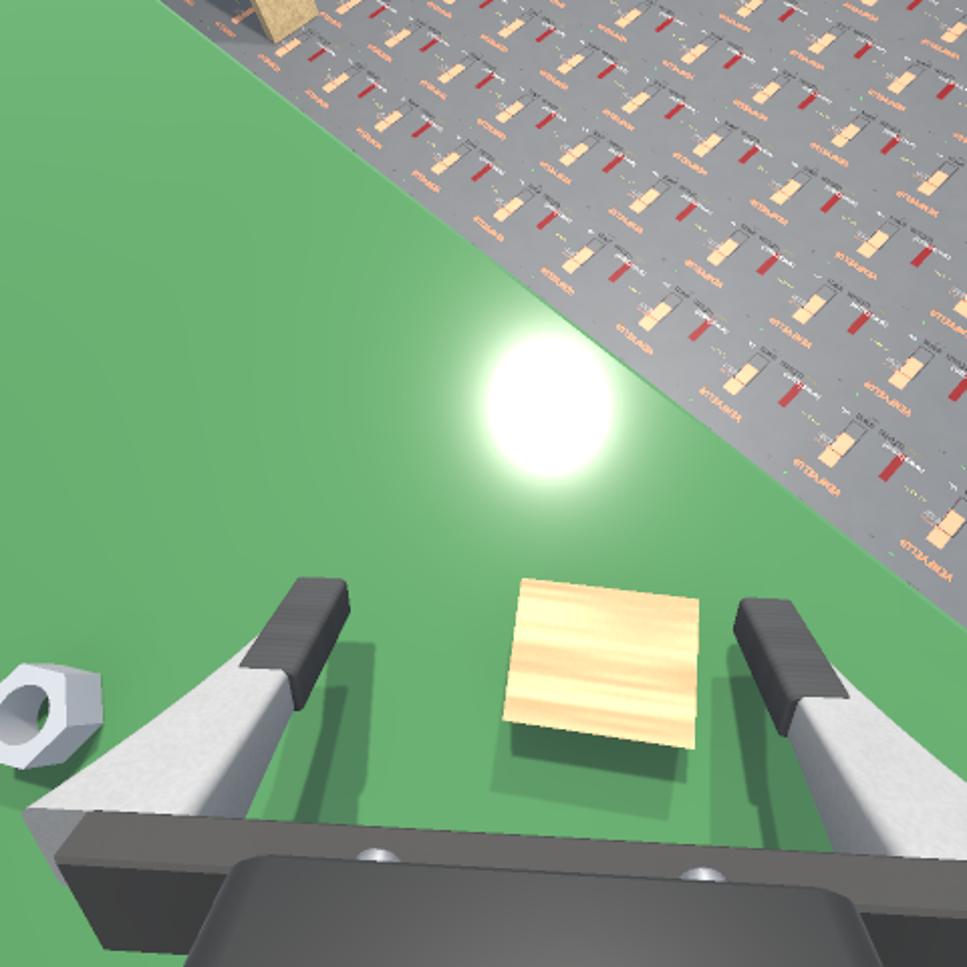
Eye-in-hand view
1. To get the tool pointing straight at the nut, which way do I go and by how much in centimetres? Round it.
12 cm to the left and 3 cm down to line up with the nut.
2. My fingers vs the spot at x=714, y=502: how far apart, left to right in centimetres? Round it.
Estimate: 4 cm to the right.
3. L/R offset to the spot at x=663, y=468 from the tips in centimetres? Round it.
That's 3 cm to the right.
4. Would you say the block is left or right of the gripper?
Right.
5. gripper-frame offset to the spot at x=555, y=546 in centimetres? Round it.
You'd move 0 cm to the right, 0 cm up and 2 cm forward.
